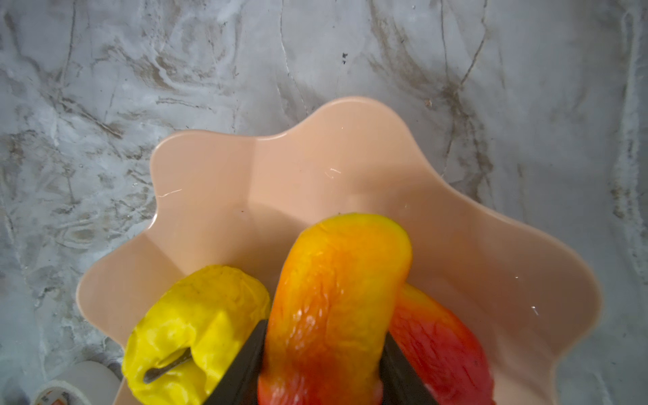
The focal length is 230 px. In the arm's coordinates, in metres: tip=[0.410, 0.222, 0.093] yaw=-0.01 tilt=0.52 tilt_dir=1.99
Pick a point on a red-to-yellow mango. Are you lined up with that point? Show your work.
Red-to-yellow mango: at (336, 287)
Spot straight below the gripper: (316, 329)
Error right in the picture: about 0.012 m
Error up in the picture: about 0.024 m
Picture right, in the arm's axes = (cos(yaw), sin(yaw)) = (cos(-0.01), sin(-0.01)) = (1.000, -0.010)
Picture up, in the arm's axes = (-sin(yaw), cos(yaw)) = (0.010, 1.000)
Move = error right * picture right + error up * picture up = 0.012 * (1.000, -0.010) + 0.024 * (0.010, 1.000) = (0.012, 0.024) m
Target = tip + move = (0.410, 0.222) + (0.012, 0.024) = (0.422, 0.246) m
Distance to move = sqrt(0.012^2 + 0.024^2) = 0.027 m
Lined up (within 0.02 m)? 0.027 >= 0.02, so no
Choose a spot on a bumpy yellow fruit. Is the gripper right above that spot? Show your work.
Bumpy yellow fruit: at (196, 322)
Spot straight below the gripper: (316, 329)
Error right in the picture: about -0.054 m
Error up in the picture: about -0.002 m
Picture right, in the arm's axes = (cos(yaw), sin(yaw)) = (cos(-0.01), sin(-0.01)) = (1.000, -0.010)
Picture up, in the arm's axes = (-sin(yaw), cos(yaw)) = (0.010, 1.000)
Move = error right * picture right + error up * picture up = -0.054 * (1.000, -0.010) + (-0.002) * (0.010, 1.000) = (-0.054, -0.001) m
Target = tip + move = (0.410, 0.222) + (-0.054, -0.001) = (0.356, 0.221) m
Distance to move = sqrt((-0.054)^2 + (-0.001)^2) = 0.054 m
Lined up (within 0.02 m)? 0.054 >= 0.02, so no
